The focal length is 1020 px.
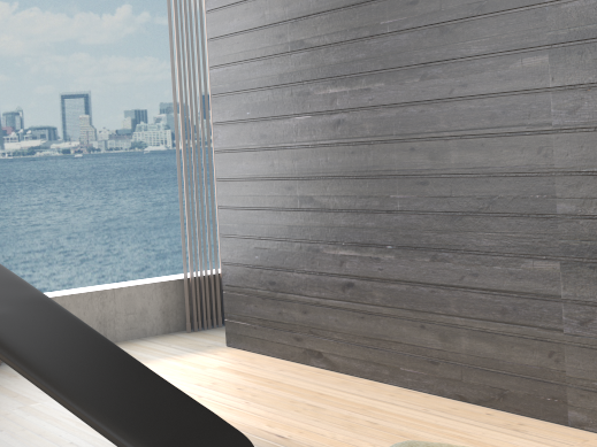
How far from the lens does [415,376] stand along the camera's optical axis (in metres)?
3.61

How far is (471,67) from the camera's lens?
3239 millimetres

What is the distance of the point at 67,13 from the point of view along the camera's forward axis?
32956 mm

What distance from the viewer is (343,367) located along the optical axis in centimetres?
396

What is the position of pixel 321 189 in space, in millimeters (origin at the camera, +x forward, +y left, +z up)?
(3970, -90, 135)

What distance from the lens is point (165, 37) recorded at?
3326cm

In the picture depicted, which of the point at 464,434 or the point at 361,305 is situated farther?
the point at 361,305

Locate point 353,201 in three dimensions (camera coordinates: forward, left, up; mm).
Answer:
(3809, -207, 82)

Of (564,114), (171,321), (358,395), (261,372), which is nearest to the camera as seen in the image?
(564,114)

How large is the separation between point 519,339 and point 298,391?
916mm

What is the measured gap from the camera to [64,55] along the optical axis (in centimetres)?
3303

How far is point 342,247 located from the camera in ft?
12.8

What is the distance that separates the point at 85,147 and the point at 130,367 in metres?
31.3

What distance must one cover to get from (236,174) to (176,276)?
0.99 metres

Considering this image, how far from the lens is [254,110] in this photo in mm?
4314

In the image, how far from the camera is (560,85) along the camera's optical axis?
294cm

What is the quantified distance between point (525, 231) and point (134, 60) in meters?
31.2

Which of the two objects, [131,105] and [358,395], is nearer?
[358,395]

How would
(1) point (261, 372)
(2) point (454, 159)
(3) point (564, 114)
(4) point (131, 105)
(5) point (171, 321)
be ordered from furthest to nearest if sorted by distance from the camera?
(4) point (131, 105) > (5) point (171, 321) > (1) point (261, 372) > (2) point (454, 159) > (3) point (564, 114)

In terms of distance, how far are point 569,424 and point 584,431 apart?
6 centimetres

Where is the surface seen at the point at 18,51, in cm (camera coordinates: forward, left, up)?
(3291, 897, 555)

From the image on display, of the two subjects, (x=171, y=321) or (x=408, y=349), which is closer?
(x=408, y=349)

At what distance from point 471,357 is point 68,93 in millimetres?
31171
